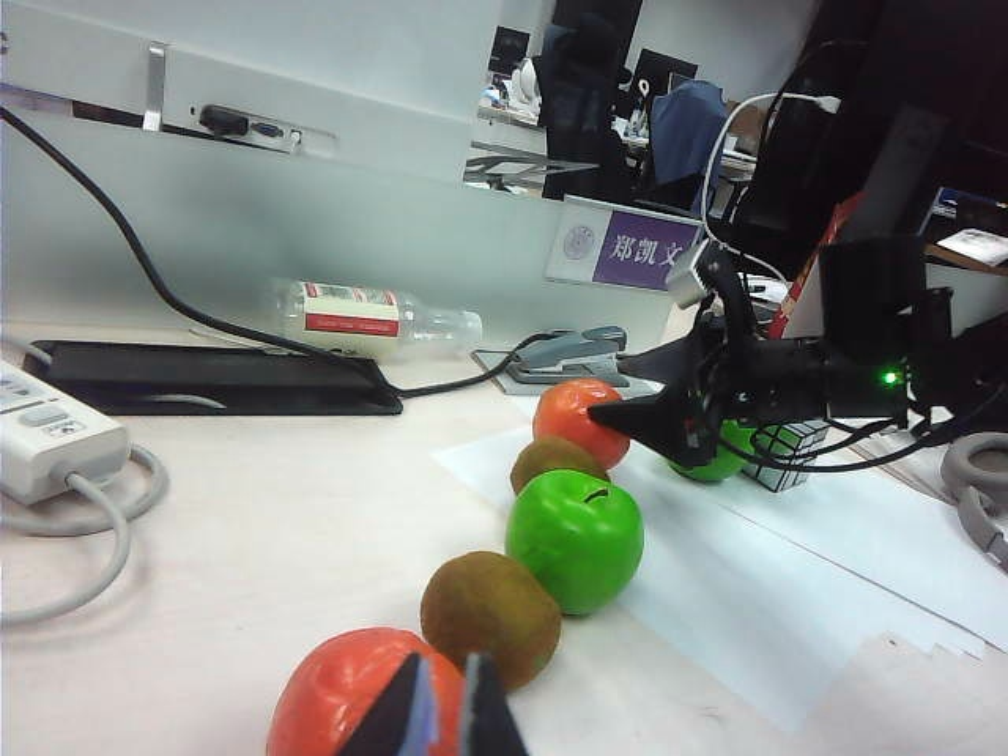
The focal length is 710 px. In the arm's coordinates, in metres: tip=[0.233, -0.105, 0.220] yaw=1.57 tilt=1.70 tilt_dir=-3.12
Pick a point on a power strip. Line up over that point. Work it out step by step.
Power strip: at (48, 430)
Going straight down, the gripper lands: below the picture
Gap right in the picture ≈ -0.222 m
Gap up in the picture ≈ 0.272 m
Picture right, in the arm's axes = (cos(yaw), sin(yaw)) = (cos(1.57), sin(1.57)) = (0.001, 1.000)
Picture up, in the arm's axes = (-sin(yaw), cos(yaw)) = (-1.000, 0.001)
Move = gap right × picture right + gap up × picture up = -0.222 × (0.001, 1.000) + 0.272 × (-1.000, 0.001) = (-0.272, -0.222) m
Goal = tip + move = (0.233, -0.105) + (-0.272, -0.222) = (-0.039, -0.327) m
Distance to move = √((-0.272)² + (-0.222)²) = 0.351 m
Lined up already (within 0.02 m)? 0.351 ≥ 0.02, so no
